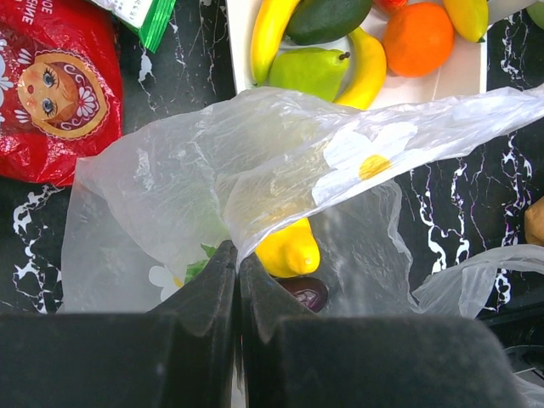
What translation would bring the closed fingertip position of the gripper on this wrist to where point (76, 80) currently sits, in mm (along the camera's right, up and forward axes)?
(-139, 116, 127)

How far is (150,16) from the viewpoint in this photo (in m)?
0.28

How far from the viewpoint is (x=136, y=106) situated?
0.37 m

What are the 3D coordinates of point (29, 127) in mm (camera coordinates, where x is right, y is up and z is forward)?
(-190, 60, 272)

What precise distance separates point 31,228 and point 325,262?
318 millimetres

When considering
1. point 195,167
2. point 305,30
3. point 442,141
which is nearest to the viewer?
point 442,141

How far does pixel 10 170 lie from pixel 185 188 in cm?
18.4

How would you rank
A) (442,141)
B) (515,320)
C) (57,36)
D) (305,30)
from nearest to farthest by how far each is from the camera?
(442,141)
(57,36)
(305,30)
(515,320)

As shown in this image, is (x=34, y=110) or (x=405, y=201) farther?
(x=405, y=201)

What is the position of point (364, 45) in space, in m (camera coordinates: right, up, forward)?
(0.103, 0.177, 0.420)

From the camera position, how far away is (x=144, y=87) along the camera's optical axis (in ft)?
1.22

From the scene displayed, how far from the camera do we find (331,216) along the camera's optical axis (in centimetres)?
44.3

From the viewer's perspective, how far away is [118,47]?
1.105ft

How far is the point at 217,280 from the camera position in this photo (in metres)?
0.10

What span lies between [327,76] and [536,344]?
465mm

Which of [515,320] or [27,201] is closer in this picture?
[27,201]

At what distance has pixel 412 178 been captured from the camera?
477 millimetres

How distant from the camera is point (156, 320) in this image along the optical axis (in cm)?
3.3

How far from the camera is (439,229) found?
1.619 feet

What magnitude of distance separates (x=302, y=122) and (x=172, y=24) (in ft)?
1.00

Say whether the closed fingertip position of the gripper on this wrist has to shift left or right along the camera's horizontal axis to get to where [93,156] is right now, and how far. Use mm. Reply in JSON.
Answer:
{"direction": "left", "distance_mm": 136}

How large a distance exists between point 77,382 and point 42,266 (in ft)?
1.26

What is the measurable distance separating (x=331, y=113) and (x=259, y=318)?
8.9cm

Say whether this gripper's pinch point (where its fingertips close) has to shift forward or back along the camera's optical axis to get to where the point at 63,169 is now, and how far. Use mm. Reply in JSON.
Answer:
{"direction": "forward", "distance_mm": 141}

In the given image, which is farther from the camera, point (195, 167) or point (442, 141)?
point (195, 167)

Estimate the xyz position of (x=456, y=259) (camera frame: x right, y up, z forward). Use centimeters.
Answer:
(24.4, -7.4, 50.4)

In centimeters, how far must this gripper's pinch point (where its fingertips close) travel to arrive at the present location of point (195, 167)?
5.2
